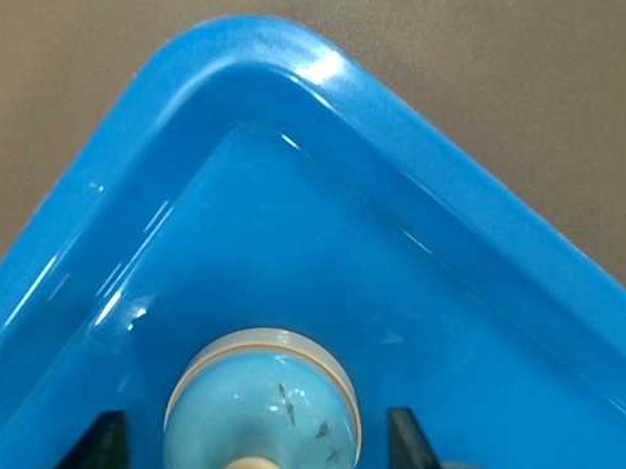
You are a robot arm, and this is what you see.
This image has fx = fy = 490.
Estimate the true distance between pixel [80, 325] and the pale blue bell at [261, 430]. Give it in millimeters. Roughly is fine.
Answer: 73
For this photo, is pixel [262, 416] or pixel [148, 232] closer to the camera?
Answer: pixel [262, 416]
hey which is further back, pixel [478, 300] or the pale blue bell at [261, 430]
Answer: pixel [478, 300]
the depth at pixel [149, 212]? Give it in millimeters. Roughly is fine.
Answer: 149
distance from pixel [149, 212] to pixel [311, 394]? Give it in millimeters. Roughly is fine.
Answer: 74
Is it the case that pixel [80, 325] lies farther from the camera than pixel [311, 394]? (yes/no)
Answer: Yes
